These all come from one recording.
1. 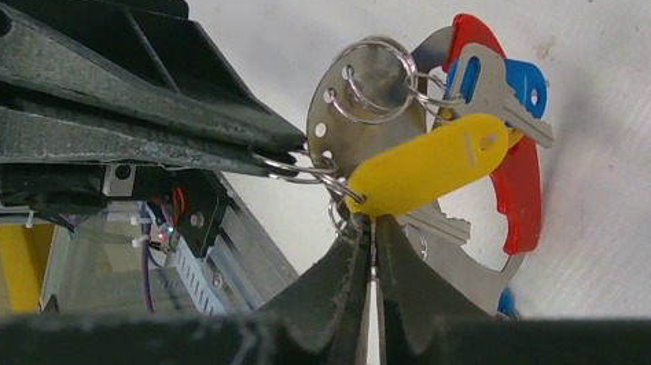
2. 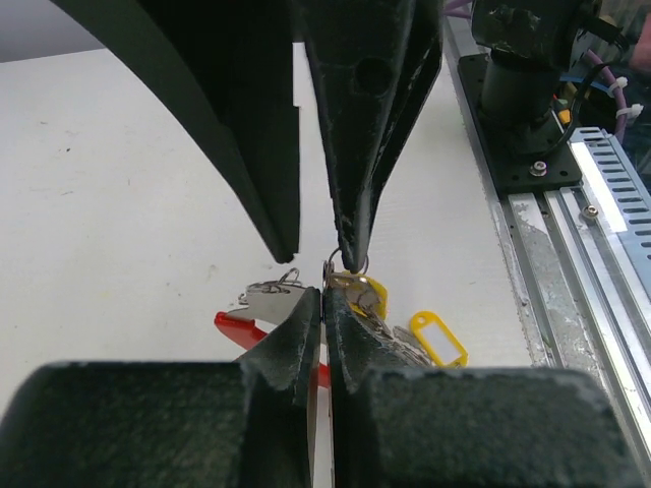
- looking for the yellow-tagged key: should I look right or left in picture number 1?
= right
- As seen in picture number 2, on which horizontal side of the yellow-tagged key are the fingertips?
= left
